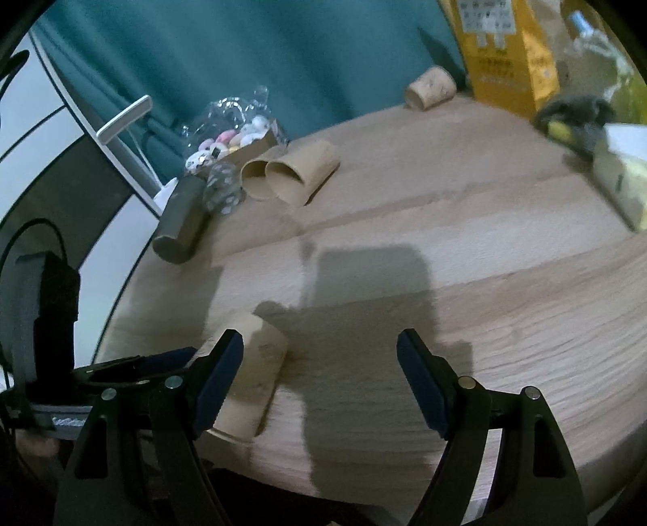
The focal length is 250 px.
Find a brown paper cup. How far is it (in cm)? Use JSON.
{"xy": [299, 172], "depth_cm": 27.4}
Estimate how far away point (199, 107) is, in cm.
44.8
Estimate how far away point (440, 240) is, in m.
0.19
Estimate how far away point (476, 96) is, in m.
0.31
